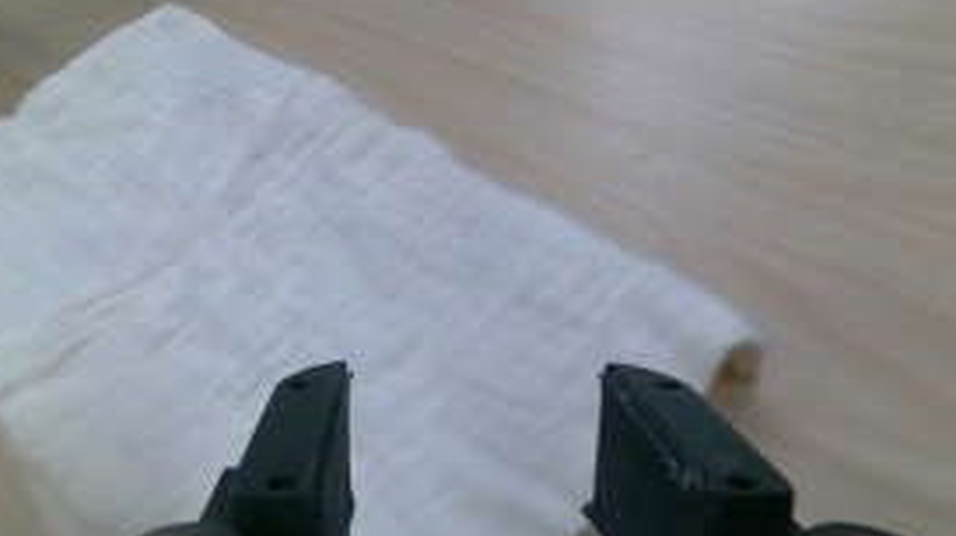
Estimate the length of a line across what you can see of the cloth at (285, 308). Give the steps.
True size: about 14.8 cm
Opposite edges: (65, 530), (443, 151)
Apparent size = sqrt((443 - 65)^2 + (530 - 151)^2) = 535 px
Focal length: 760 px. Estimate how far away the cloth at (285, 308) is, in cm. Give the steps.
Depth = focal length * true size / apparent size = 760 * 14.8 / 535 = 21.0 cm
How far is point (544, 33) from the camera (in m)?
0.26
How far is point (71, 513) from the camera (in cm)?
18.3
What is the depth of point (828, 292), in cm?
16.9
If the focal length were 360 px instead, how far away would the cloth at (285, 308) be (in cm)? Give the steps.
Depth = focal length * true size / apparent size = 360 * 14.8 / 535 = 10.0 cm
